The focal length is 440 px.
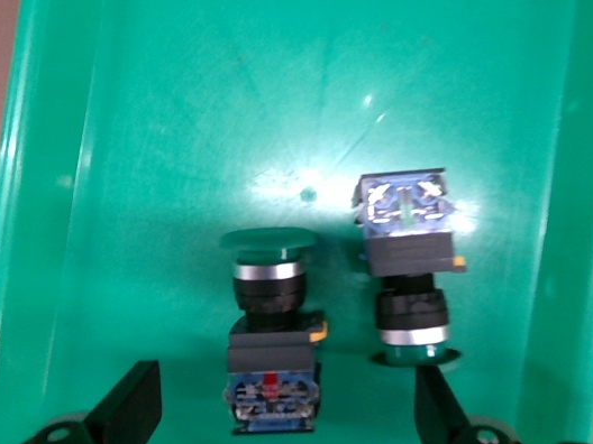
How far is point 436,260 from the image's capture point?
0.16 meters

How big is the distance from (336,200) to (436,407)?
0.10 metres

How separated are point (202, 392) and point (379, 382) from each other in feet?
0.26

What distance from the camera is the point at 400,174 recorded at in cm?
16.4

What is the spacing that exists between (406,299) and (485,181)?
6.9 cm

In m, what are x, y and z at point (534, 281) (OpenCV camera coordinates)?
(0.105, 0.027, 0.185)

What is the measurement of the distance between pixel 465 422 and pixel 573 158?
12.7 cm

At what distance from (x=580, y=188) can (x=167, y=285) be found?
183mm

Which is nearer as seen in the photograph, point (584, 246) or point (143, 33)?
point (584, 246)

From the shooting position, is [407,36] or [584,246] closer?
[584,246]

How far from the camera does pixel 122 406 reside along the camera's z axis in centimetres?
12.5

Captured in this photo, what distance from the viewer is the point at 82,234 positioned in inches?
8.00

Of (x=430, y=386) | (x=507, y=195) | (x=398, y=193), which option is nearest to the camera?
(x=430, y=386)

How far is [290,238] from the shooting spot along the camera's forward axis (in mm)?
175

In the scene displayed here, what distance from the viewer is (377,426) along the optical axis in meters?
0.19

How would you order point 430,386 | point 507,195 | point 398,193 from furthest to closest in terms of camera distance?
point 507,195, point 398,193, point 430,386

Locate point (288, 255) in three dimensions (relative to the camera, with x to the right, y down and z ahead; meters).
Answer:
(-0.003, 0.013, 0.168)

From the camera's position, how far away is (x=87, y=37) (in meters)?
0.20

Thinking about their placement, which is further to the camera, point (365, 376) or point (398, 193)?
point (365, 376)

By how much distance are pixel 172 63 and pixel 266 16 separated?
48mm

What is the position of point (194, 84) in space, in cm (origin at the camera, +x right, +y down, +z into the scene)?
(-4.6, -6.3, 19.9)

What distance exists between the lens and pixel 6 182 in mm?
176

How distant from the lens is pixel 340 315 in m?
0.19
